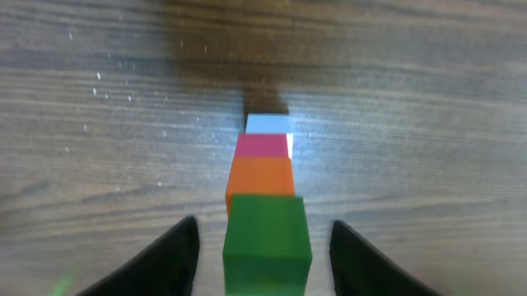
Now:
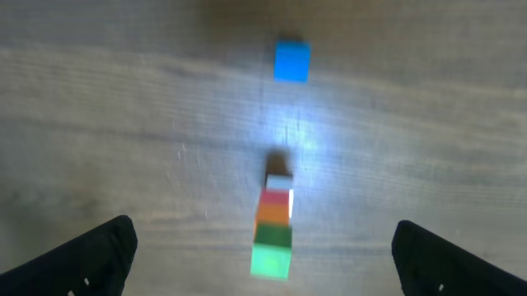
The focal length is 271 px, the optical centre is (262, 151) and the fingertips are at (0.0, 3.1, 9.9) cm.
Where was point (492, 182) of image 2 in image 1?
out of view
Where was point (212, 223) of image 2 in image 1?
[173, 196]
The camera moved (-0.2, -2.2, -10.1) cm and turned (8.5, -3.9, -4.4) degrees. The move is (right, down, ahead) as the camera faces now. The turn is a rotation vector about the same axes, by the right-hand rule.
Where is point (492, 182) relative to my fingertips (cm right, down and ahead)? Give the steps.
Same point in image 1: out of view, so can't triangulate
Estimated depth ≈ 24.9 cm
Right of the camera ≈ 21.5 cm
Down from the camera ≈ 3.0 cm
From the fingertips = (right, down, depth) - fingertips = (21.5, 3.0, 24.9) - (0.0, 3.1, 9.9) = (21.5, -0.1, 15.0) cm
Would the fingertips close on that exact spot? no
